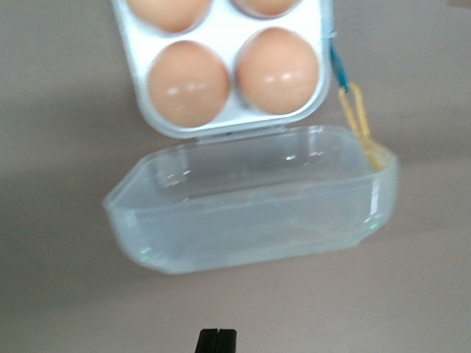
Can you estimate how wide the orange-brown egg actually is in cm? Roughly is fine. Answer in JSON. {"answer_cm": 4}
